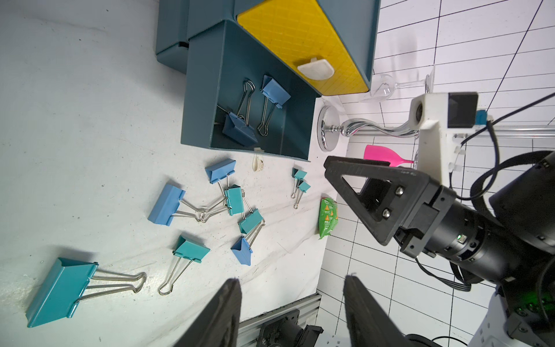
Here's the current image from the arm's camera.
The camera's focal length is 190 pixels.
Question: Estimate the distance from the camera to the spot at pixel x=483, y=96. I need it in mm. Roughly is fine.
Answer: 599 mm

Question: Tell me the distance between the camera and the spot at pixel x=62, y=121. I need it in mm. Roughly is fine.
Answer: 193 mm

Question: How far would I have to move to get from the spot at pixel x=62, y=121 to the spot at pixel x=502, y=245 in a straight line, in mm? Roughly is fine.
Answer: 414 mm

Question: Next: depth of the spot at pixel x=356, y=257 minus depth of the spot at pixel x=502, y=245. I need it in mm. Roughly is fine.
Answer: 659 mm

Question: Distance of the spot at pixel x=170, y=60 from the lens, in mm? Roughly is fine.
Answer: 238 mm

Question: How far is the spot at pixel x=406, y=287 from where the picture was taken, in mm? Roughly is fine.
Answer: 702 mm

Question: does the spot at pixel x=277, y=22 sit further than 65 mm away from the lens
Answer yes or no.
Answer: yes

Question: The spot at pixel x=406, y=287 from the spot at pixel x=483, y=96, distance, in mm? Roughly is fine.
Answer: 640 mm

